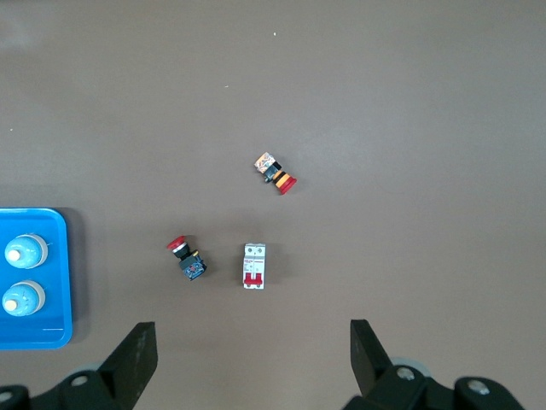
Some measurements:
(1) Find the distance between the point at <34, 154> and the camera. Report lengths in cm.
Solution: 60.4 cm.
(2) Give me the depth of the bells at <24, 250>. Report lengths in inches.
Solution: Roughly 22.9 in from the viewpoint.
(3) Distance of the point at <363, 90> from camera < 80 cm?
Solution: Yes
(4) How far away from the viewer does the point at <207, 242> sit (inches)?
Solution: The point at <207, 242> sits about 24.4 in away.
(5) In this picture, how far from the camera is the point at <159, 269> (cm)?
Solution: It's 62.4 cm away.
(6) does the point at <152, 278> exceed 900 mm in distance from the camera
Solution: No
